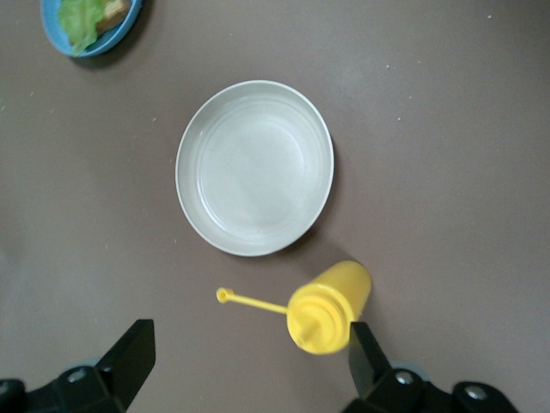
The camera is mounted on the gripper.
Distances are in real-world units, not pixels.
(1) Between pixel 61,203 and pixel 120,347, how far is it?
Solution: It comes to 19.4 inches.
(2) please estimate depth for pixel 210,101
Solution: Its depth is about 15.6 inches.
(3) Which has the larger distance to the camera, pixel 120,347 or pixel 113,237?
Solution: Farther: pixel 113,237
(4) If you stretched a string from pixel 210,101 straight to pixel 8,234, how long would it be?
Solution: Straight line: 17.8 inches.
(5) Could you tell me how far apart pixel 135,270 and pixel 113,237 really are?
Solution: Estimated: 2.5 inches.
(6) i need the depth for pixel 8,234
Solution: It's about 22.3 inches away.
(7) how far away is pixel 135,270 from the camera in this shot
Solution: Maybe 18.3 inches.
